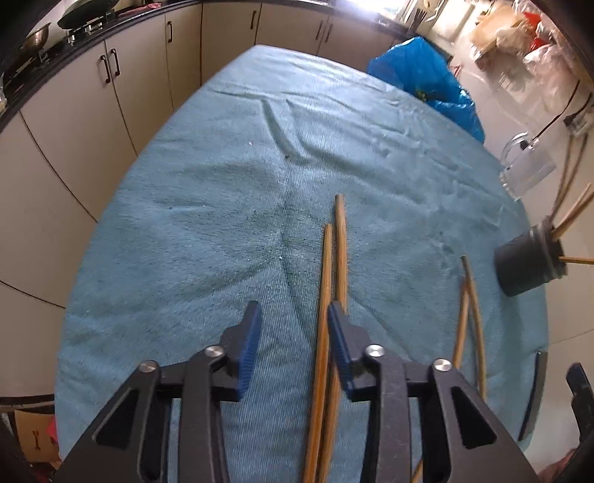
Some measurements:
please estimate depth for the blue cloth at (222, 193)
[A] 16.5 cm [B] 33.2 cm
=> [A] 16.5 cm
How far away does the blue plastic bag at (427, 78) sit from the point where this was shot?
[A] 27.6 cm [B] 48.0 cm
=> [B] 48.0 cm
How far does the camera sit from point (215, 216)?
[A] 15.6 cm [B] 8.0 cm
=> [A] 15.6 cm
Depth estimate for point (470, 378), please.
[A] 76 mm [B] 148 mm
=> [B] 148 mm
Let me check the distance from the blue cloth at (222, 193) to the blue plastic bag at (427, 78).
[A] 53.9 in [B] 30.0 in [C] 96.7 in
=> [B] 30.0 in
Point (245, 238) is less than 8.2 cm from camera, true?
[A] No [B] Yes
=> [A] No
